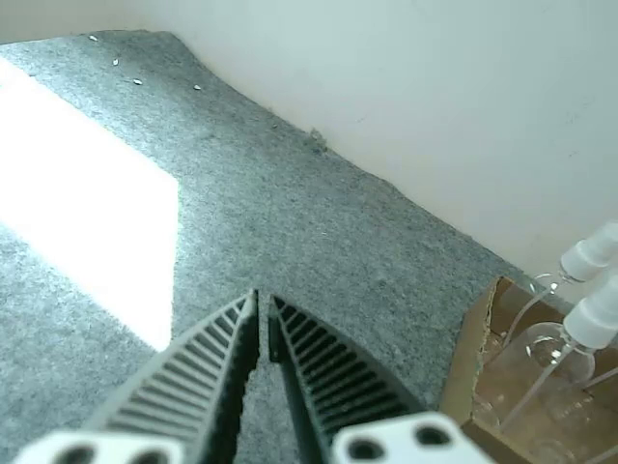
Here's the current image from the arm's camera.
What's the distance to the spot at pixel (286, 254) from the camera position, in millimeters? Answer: 354 millimeters.
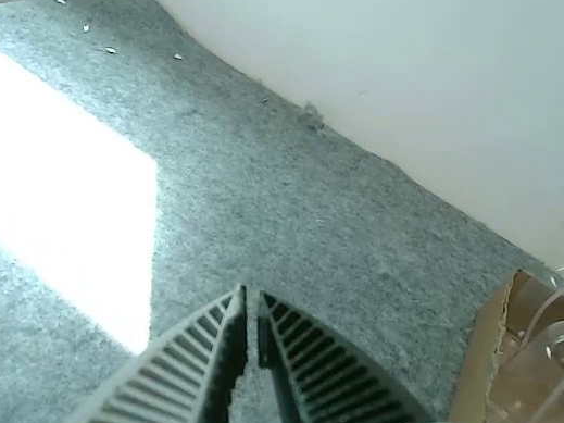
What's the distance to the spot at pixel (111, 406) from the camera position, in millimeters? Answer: 88 millimeters.
